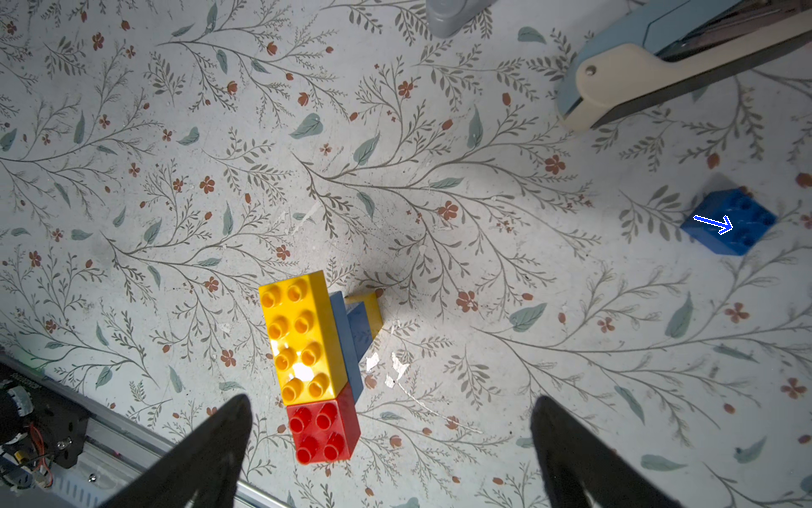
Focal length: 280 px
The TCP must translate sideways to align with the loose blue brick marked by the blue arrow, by 22.9 centimetres to the right.
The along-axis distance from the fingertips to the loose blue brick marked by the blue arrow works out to 11.9 centimetres.
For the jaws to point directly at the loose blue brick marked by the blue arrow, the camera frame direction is up.
